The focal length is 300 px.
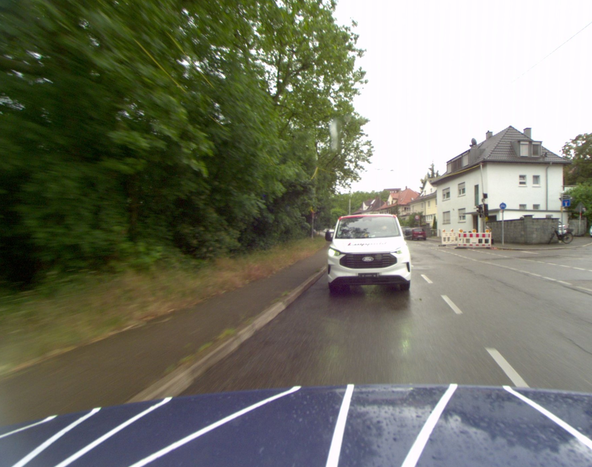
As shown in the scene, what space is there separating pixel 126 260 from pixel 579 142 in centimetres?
9066

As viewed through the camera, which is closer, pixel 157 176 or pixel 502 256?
pixel 157 176

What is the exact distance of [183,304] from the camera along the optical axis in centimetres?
602

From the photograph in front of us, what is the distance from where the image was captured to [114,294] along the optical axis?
5.77 metres

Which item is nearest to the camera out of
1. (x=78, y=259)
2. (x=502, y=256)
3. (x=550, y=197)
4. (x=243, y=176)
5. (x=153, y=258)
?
(x=78, y=259)

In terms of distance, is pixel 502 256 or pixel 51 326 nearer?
pixel 51 326

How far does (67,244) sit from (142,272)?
134 centimetres

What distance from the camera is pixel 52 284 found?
20.2 ft

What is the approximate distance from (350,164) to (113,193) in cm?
2636

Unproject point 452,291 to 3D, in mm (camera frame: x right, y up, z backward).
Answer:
(3940, -1470, -7019)

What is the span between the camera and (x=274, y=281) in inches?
356

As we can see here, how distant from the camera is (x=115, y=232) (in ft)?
22.8

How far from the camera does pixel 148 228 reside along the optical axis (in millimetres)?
7556

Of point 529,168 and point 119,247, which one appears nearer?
point 119,247

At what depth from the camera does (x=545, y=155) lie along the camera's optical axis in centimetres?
2591

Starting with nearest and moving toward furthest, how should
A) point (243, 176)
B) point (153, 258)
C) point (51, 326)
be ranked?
point (51, 326)
point (153, 258)
point (243, 176)

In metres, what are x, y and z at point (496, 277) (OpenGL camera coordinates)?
(6.17, -1.36, -8.38)

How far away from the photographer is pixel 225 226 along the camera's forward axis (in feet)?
31.6

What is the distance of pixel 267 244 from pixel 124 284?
8938 mm

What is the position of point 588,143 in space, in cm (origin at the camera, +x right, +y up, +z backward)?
(6987, 2156, -6104)

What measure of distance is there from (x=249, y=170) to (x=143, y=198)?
2644 millimetres

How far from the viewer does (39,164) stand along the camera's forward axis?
543 cm

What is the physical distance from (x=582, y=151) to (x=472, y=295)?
85120 millimetres
